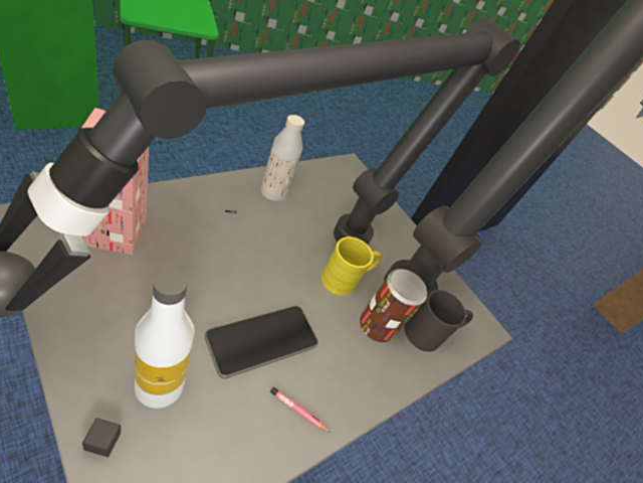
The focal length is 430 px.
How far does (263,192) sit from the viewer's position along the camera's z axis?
857 millimetres

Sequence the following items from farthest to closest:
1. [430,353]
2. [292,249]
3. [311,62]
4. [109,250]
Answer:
[292,249], [430,353], [109,250], [311,62]

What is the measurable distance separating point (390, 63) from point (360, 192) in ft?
0.947

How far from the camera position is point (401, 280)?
25.65 inches

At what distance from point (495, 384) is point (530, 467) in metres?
0.322

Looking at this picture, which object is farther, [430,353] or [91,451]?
[430,353]

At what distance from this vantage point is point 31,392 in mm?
1286

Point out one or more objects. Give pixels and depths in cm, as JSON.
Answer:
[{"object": "block", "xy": [101, 437], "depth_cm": 48.2}, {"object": "can", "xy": [393, 305], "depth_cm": 64.2}, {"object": "phone", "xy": [259, 341], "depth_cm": 64.0}, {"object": "mug", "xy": [430, 327], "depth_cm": 69.0}]

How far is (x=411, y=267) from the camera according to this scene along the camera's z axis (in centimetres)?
75.0

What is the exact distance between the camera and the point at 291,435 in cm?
57.4

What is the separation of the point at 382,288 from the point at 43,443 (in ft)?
3.740

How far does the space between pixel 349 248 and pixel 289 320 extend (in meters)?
0.167

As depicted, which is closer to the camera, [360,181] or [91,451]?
[91,451]

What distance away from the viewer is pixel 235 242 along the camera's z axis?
2.495 ft

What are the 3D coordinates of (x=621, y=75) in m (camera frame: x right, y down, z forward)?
(0.358, -0.197, 0.512)

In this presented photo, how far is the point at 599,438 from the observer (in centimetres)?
181.4

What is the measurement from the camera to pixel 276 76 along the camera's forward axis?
41.6 cm

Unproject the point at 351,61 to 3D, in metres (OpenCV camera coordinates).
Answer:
(0.032, -0.193, 0.464)
